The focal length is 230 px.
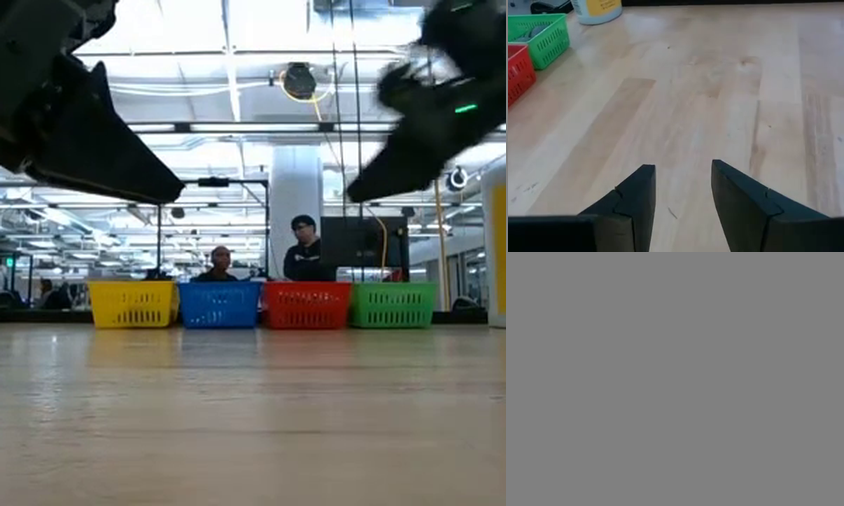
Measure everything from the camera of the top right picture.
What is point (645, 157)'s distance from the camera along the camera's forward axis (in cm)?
23.8

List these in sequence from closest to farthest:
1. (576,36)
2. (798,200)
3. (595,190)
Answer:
(798,200) < (595,190) < (576,36)

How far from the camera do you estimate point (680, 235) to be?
0.182 meters

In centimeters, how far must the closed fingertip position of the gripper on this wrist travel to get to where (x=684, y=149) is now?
13.1

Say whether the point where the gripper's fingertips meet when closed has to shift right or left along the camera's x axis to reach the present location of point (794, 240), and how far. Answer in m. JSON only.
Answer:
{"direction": "right", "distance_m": 0.023}

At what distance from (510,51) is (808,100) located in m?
0.427

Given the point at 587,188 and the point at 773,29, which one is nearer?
the point at 587,188

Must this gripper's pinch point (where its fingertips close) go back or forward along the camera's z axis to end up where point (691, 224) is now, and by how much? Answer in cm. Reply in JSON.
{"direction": "forward", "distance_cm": 7.7}

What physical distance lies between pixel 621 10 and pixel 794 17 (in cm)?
36.8

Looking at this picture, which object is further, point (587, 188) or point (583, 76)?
point (583, 76)

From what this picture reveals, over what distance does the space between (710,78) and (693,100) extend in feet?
0.170

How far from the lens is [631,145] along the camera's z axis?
25.1cm

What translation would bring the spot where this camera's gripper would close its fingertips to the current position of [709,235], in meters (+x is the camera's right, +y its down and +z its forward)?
(0.024, 0.066, 0.070)

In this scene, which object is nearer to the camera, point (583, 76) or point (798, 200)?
point (798, 200)

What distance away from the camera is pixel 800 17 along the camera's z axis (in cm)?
42.9

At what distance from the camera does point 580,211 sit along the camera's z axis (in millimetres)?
202

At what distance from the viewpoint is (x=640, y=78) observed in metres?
0.339

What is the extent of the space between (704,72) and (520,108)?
0.903 ft

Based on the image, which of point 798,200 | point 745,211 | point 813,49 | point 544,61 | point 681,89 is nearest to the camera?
point 745,211

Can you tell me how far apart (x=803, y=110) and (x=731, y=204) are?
0.223 m

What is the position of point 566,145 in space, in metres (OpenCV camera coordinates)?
(-0.130, 0.023, 0.260)

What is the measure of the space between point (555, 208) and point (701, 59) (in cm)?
28.5

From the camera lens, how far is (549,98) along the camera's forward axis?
32.8cm

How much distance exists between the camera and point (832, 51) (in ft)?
1.118

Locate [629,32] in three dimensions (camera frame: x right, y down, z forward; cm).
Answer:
(-9.5, -19.0, 45.8)

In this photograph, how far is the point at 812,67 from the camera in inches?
12.54

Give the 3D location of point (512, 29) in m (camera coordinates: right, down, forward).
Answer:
(-0.327, -0.194, 0.431)
